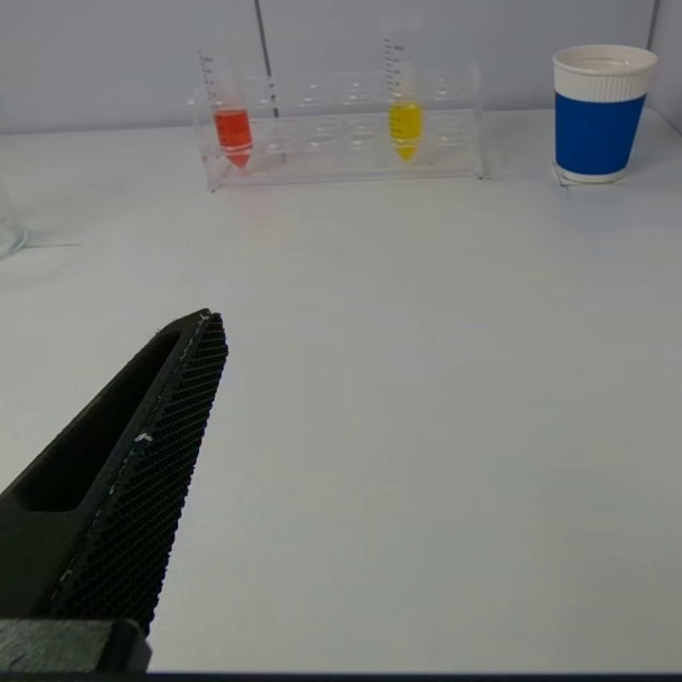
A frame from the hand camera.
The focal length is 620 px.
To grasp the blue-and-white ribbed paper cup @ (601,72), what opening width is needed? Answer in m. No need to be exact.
0.06 m.
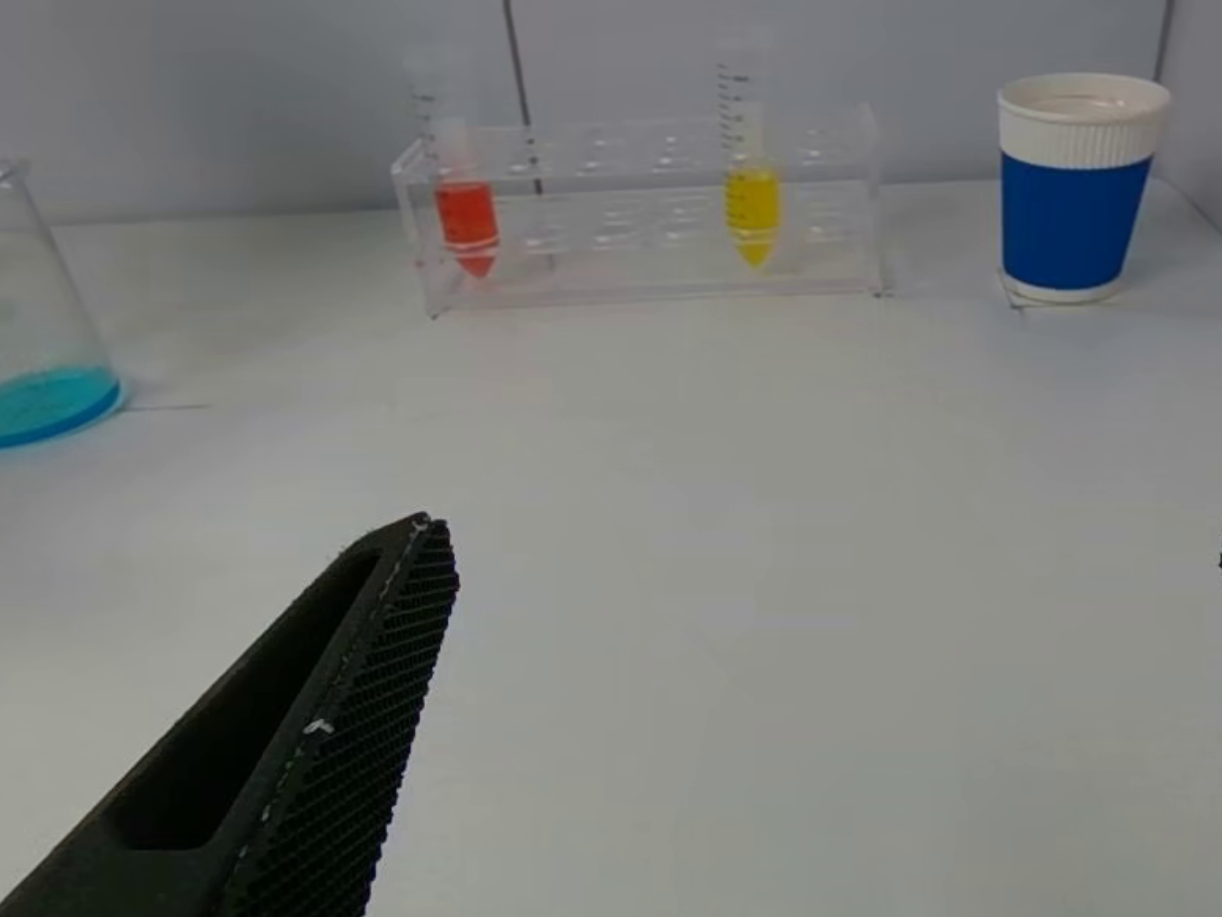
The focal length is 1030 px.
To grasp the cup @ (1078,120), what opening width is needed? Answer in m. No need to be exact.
0.06 m.
